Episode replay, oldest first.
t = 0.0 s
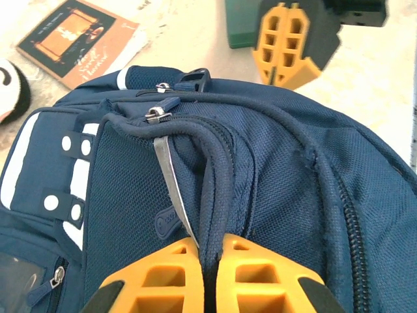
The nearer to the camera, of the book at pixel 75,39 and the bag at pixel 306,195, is the bag.
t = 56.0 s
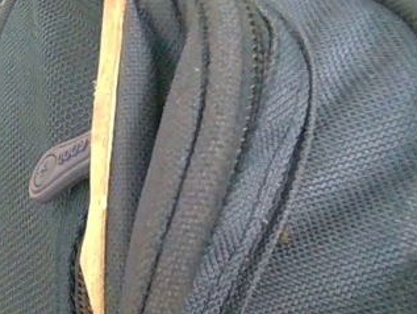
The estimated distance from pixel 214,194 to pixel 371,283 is 1.7 inches.
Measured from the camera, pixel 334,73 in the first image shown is 13.4 inches away.
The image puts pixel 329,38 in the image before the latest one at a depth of 7.7 inches.
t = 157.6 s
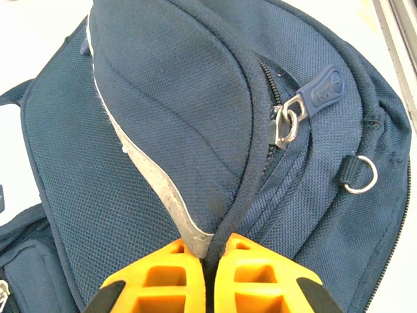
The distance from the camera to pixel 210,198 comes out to 3.0 inches.
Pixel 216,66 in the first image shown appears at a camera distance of 14.8 inches.
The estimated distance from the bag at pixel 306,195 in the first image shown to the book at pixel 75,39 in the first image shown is 18.6 inches.
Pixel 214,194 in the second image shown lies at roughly 3.0 inches from the camera.
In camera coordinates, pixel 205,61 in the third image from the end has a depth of 15.1 inches.
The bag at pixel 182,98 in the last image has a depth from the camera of 3.2 inches.
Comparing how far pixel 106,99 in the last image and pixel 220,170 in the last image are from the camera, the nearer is pixel 220,170 in the last image.
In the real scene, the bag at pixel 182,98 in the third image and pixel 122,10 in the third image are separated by 1.7 inches, point to point.
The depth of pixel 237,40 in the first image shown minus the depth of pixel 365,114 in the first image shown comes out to 2.4 inches.
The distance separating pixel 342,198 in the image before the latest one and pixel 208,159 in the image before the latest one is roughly 1.5 inches.
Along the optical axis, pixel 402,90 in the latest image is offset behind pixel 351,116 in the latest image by 5.7 inches.
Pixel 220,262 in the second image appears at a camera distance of 3.7 inches.
